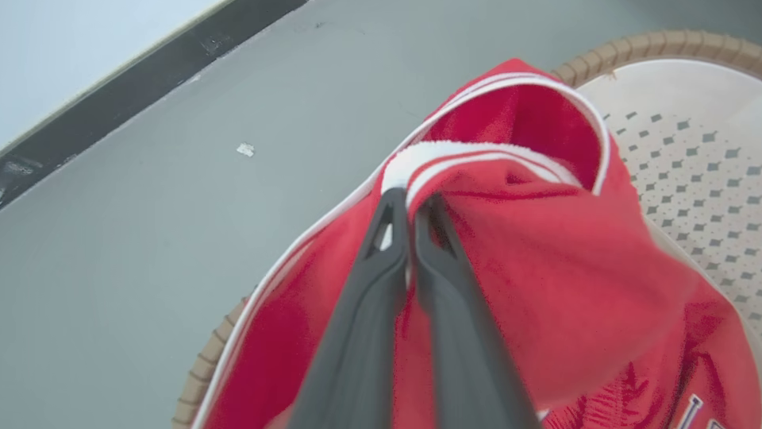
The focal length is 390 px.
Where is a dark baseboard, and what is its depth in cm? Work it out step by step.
Pixel: (148, 76)
Edges: (185, 28), (209, 65)
Size in pixels = √((209 - 185)² + (65 - 28)²) = 44 px
True size ≈ 4.0 cm
Depth = focal length × true size / size in pixels = 390 × 4.0 / 44 = 35.5 cm
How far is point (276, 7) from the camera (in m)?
0.378
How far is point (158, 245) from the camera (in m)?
0.321
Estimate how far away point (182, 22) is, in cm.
33.6
